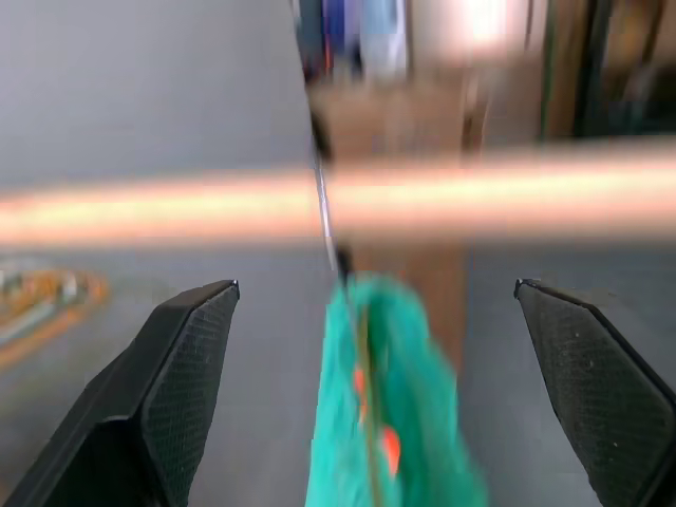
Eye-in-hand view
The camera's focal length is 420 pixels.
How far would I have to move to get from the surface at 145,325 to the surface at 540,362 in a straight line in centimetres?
8.7

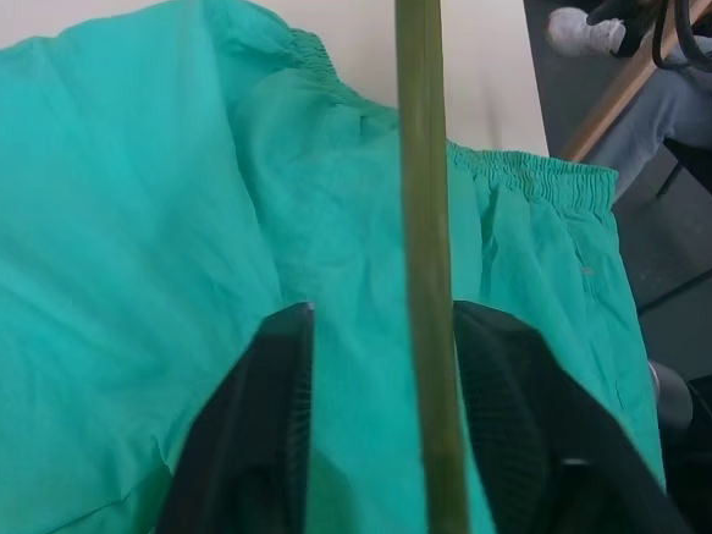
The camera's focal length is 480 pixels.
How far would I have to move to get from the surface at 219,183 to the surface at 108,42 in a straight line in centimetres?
12.8

